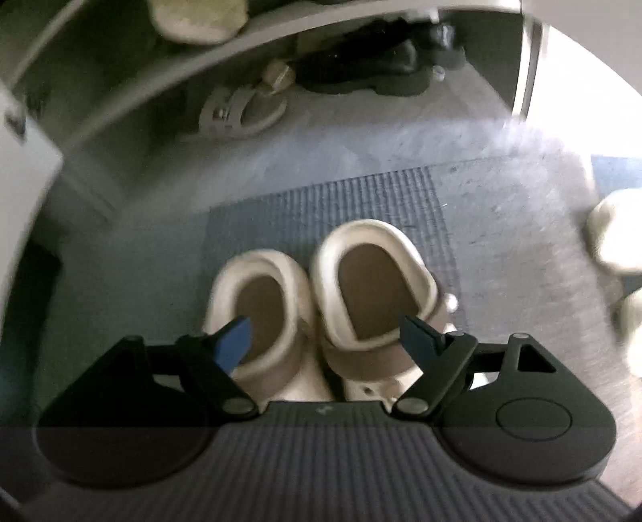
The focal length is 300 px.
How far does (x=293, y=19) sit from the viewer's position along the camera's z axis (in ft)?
0.829

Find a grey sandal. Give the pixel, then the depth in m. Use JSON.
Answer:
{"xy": [240, 108], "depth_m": 0.454}

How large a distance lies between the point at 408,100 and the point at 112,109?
48.2cm

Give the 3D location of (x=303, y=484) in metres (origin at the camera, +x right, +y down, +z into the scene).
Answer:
(-0.004, 0.034, 0.037)

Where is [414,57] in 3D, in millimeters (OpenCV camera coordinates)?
(144, -345, 392)

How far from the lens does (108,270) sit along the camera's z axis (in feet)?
1.263

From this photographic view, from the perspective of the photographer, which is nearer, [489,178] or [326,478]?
[326,478]

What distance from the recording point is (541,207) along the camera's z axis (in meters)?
0.291

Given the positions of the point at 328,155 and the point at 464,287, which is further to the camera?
the point at 328,155

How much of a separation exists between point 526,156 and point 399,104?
0.752 feet

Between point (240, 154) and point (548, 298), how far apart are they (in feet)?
1.561

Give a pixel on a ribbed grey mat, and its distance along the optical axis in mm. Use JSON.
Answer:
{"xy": [321, 200], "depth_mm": 363}

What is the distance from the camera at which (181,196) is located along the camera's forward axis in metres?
0.433

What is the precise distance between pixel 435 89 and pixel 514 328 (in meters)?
0.437

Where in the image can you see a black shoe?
(361, 68)

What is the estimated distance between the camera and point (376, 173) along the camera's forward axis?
37.1 cm

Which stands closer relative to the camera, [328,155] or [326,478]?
[326,478]

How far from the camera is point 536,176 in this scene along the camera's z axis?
0.317 metres

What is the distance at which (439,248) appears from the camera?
0.964 ft

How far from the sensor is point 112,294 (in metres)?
0.357
